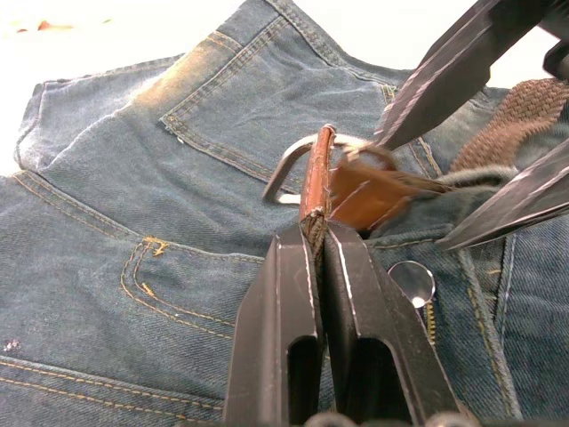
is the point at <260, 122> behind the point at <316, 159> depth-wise Yep.
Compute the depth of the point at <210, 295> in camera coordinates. Approximately 168 millimetres.
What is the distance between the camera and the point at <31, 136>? Approximately 292 millimetres.
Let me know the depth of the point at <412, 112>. Approximately 121 millimetres.
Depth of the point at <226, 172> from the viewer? Approximately 240 millimetres.
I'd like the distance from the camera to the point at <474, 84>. Approximately 123 millimetres.
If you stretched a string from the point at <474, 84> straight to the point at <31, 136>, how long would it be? Approximately 328 millimetres.
